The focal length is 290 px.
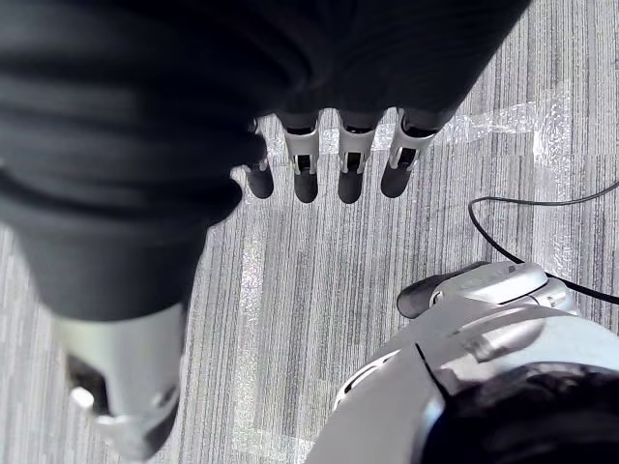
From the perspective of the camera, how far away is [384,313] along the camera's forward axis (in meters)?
0.598

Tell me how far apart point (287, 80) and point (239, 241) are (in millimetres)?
676

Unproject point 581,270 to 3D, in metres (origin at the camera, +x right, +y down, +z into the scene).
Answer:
(0.508, 0.049, 0.525)

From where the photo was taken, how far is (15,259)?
0.972 meters

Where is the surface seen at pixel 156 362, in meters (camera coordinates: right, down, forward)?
(-0.037, 0.030, 0.074)

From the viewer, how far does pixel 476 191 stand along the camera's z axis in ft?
1.928

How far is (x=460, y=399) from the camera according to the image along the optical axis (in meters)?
0.134

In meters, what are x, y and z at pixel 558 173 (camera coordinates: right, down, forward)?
(0.491, -0.134, 0.554)

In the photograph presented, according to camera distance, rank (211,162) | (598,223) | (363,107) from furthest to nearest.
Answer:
(598,223), (363,107), (211,162)

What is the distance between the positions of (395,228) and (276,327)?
34.3 cm

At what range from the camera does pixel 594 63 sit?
0.555 meters

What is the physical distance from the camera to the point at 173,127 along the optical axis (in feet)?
0.171

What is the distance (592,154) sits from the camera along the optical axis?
0.542 metres

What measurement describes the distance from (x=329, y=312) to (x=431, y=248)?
0.821 feet

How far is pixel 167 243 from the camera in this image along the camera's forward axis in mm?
63

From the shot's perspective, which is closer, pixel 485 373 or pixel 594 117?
pixel 485 373

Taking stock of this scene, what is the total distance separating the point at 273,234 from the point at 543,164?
22.33 inches

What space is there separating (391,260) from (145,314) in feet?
1.917

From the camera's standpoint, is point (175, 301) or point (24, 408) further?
point (24, 408)

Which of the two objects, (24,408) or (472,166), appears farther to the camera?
(24,408)

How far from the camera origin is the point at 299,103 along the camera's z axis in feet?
0.288

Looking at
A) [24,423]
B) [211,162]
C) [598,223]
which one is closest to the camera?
[211,162]

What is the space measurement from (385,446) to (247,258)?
0.612 m
